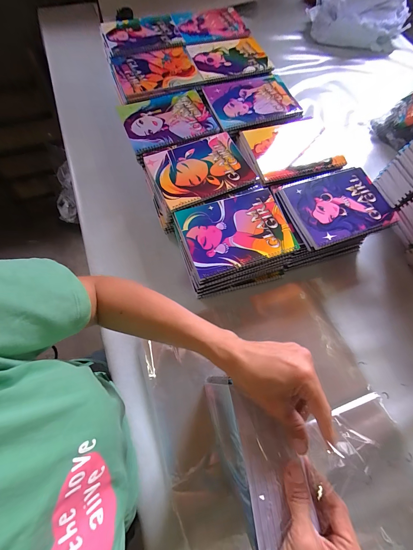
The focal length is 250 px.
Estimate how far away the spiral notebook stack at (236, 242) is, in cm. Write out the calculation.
Edges: (182, 256), (281, 212)
Physical size ≈ 22.6 cm
Size in pixels = √((281 − 182)² + (256 − 212)²) = 108 px
Depth = focal length × physical size ÷ size in pixels = 250 × 22.6 ÷ 108 = 52.3 cm
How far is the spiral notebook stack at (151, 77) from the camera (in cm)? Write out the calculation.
Edges: (115, 82), (194, 64)
Physical size ≈ 21.0 cm
Size in pixels = √((194 − 115)² + (82 − 64)²) = 81 px
Depth = focal length × physical size ÷ size in pixels = 250 × 21.0 ÷ 81 = 64.8 cm
